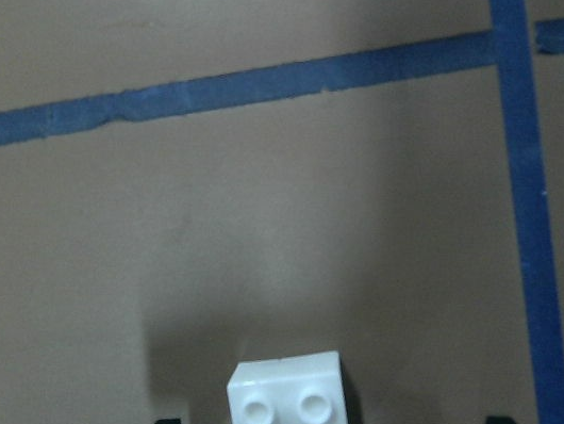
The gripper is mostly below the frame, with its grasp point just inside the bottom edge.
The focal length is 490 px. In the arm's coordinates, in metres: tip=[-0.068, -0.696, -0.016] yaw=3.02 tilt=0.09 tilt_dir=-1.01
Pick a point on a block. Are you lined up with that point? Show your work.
Block: at (288, 413)
Going straight down, the gripper lands at: (335, 423)
Error right in the picture ≈ -0.013 m
Error up in the picture ≈ 0.010 m
Picture right, in the arm's axes = (cos(yaw), sin(yaw)) = (cos(3.02), sin(3.02)) = (-0.993, 0.121)
Picture up, in the arm's axes = (-sin(yaw), cos(yaw)) = (-0.121, -0.993)
Move = error right × picture right + error up × picture up = -0.013 × (-0.993, 0.121) + 0.010 × (-0.121, -0.993) = (0.012, -0.012) m
New position = tip + move = (-0.068, -0.696) + (0.012, -0.012) = (-0.056, -0.708) m
Length of the move = √(0.012² + (-0.012)²) = 0.017 m
Lined up (within 0.02 m)? 0.017 < 0.02, so yes
